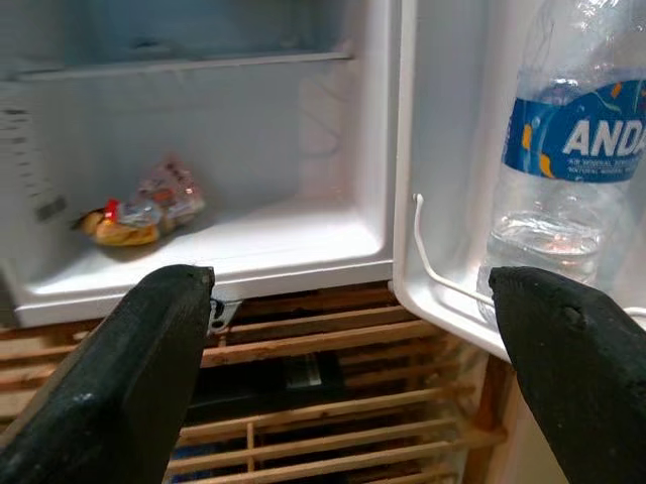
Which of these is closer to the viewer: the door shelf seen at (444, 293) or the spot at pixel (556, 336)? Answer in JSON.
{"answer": "spot at pixel (556, 336)"}
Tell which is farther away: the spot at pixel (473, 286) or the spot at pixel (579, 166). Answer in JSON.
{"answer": "spot at pixel (473, 286)"}
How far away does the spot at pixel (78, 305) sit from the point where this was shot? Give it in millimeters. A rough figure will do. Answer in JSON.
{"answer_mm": 399}
